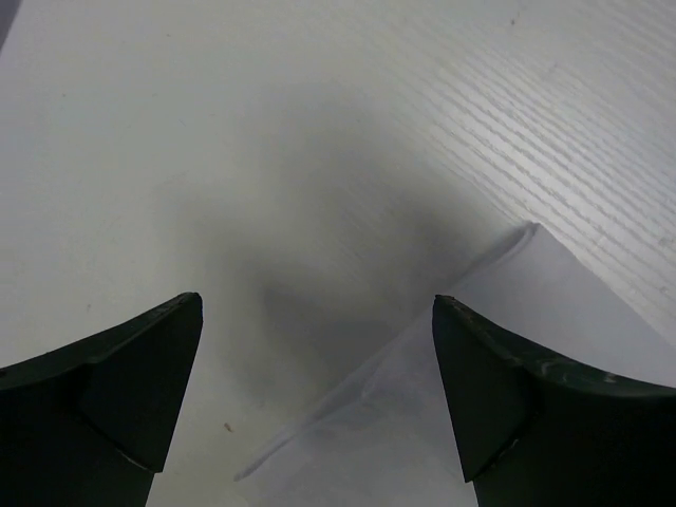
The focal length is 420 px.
direct distance the point at (182,343)–the white cloth at (412,407) - 124 mm
camera proximity the point at (182,343) vs the white cloth at (412,407) - The point at (182,343)
the point at (280,386) camera distance - 227 mm
farther from viewpoint the point at (113,252) vs the point at (326,99) - The point at (113,252)
d(the point at (326,99), the point at (280,386)) - 150 mm
the point at (398,235) / the point at (221,68) distance - 122 mm
